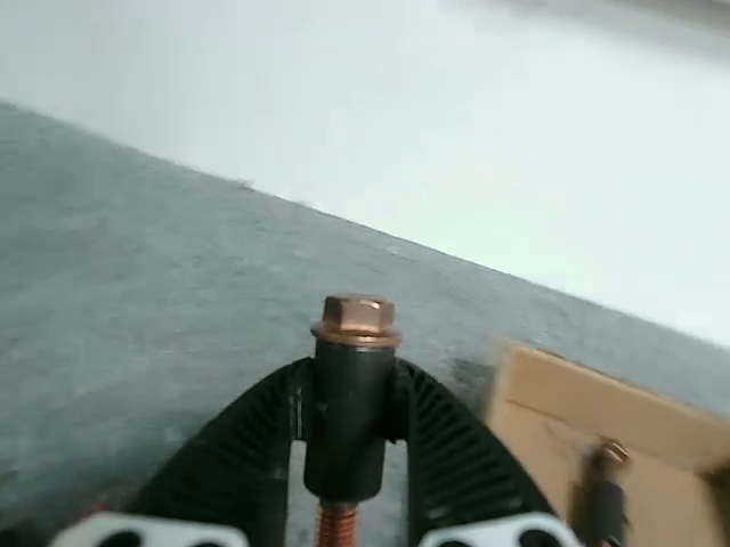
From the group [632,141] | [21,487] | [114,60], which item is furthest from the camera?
[114,60]

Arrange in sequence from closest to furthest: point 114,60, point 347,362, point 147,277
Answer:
1. point 347,362
2. point 147,277
3. point 114,60

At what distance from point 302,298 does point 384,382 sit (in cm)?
23.9

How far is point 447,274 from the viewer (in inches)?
16.75

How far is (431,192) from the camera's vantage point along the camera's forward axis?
438 millimetres

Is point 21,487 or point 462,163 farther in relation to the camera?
point 462,163

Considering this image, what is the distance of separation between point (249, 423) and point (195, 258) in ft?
0.943

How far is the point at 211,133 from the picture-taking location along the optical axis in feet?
1.530

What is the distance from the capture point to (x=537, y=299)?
1.395 ft

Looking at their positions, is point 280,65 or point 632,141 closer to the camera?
point 632,141

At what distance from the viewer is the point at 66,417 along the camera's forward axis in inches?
9.10

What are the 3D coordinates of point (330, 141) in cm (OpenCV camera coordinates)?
(-4.1, -11.4, 44.1)

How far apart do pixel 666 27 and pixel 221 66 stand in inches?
13.33

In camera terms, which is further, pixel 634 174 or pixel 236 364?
pixel 634 174

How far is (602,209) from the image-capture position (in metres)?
0.407

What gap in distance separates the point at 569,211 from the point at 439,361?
180 mm

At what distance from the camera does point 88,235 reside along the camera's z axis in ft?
1.169

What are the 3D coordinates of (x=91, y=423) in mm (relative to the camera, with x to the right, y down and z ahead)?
(-128, 67, 232)

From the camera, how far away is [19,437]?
0.714 feet

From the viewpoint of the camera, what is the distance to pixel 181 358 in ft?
0.912

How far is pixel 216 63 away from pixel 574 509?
0.417 meters

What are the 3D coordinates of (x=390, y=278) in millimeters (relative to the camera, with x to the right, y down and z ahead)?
(10, 4, 400)
